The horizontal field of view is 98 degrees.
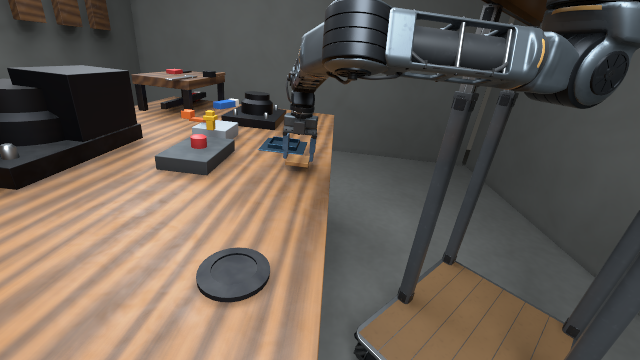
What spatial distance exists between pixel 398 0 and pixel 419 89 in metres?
0.898

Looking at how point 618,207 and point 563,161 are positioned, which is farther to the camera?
point 563,161

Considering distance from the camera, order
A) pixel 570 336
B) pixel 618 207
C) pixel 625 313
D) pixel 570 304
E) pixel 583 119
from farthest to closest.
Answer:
1. pixel 583 119
2. pixel 618 207
3. pixel 570 304
4. pixel 570 336
5. pixel 625 313

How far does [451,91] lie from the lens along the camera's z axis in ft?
10.084

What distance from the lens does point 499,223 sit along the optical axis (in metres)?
2.177

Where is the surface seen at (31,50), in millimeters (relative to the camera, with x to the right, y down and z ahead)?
(-2089, -938, 2029)

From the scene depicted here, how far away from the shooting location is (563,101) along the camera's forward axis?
49.0 cm

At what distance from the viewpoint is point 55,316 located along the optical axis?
0.346m

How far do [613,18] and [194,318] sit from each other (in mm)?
734

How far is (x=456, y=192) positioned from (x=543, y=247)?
83.1 cm

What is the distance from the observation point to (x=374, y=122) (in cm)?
325.9

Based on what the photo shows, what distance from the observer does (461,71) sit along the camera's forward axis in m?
0.429

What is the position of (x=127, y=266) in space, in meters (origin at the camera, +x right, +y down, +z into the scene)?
(-0.297, 0.133, 0.432)

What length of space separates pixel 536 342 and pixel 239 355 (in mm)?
1244

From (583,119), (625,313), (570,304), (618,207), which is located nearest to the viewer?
(625,313)

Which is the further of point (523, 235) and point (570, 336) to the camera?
point (523, 235)

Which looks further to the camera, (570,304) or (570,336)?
(570,304)

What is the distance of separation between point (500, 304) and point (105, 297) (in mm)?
1418

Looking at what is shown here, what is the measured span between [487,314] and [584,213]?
1238 millimetres

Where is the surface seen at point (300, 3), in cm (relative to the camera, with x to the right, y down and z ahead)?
(-19.7, -178.0, 282.5)

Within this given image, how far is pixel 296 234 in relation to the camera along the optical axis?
0.553 m

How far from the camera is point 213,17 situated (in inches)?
115.03

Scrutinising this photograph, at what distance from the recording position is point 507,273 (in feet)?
5.367
